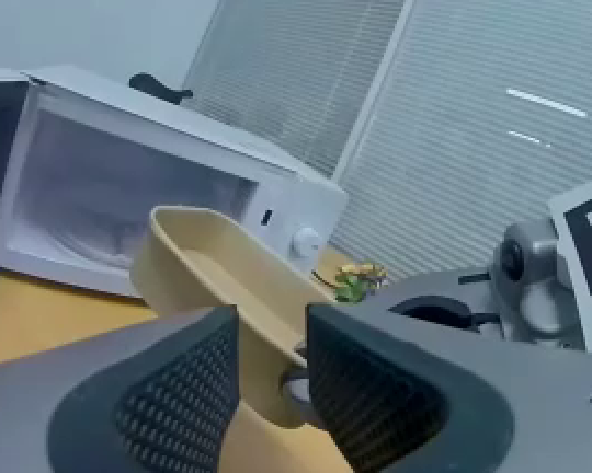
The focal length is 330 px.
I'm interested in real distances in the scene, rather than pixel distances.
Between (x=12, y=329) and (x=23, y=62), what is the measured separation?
4.874 feet

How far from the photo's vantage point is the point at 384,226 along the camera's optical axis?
102.5 cm

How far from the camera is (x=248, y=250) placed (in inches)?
11.30

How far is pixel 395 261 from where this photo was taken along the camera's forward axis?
3.311ft

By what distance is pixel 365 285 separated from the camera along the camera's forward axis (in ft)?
1.71

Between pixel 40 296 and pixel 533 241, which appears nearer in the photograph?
pixel 533 241

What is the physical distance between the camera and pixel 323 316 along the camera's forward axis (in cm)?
11.1

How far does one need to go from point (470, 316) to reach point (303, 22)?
1.38 m

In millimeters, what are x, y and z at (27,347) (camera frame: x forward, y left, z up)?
(285, 266, -129)

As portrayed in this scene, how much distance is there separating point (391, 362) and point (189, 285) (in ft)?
0.41

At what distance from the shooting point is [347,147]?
1065mm

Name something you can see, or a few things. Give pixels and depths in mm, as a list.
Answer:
- container (220, 259): 292 mm

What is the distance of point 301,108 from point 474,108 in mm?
624

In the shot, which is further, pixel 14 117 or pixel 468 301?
pixel 14 117

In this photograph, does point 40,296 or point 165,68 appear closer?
point 40,296

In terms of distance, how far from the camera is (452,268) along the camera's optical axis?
3.005ft

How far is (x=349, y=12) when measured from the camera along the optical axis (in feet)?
3.47

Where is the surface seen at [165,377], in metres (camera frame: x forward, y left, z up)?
(0.082, 0.032, -0.037)
